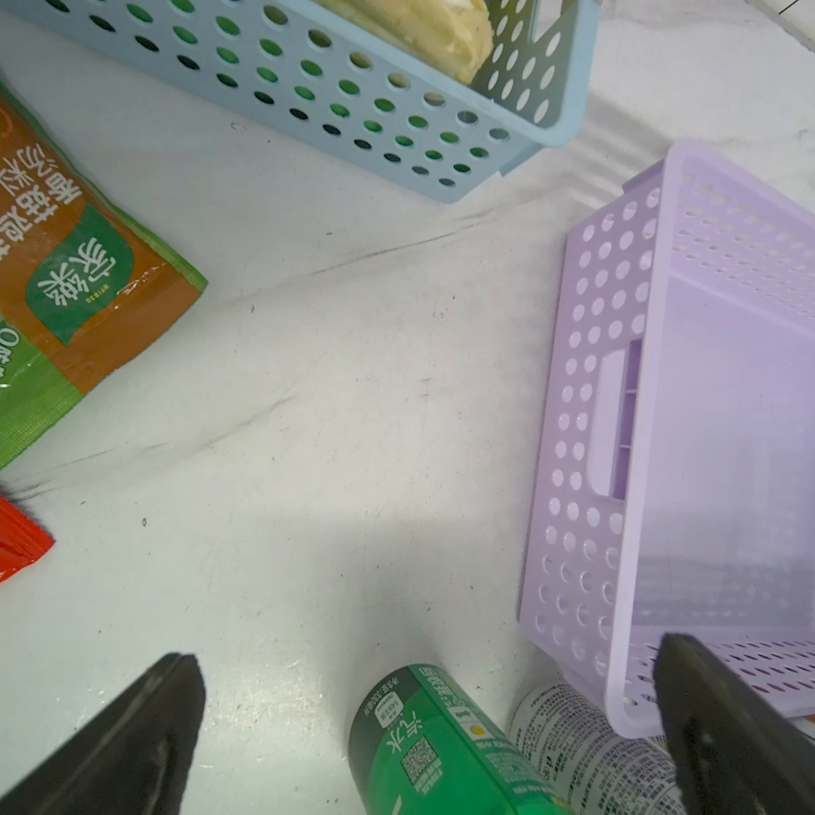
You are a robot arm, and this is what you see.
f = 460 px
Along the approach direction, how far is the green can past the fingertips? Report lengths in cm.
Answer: 4 cm
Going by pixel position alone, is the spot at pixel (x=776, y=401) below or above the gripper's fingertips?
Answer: above
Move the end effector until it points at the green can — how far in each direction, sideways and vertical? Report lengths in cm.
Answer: right: 1 cm, down: 11 cm
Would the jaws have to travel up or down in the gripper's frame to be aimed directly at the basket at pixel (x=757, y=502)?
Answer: down
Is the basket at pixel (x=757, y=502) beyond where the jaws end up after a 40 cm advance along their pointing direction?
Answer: no
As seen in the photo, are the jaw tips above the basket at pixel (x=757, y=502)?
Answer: no
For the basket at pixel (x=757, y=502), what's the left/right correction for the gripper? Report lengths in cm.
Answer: right: 28 cm
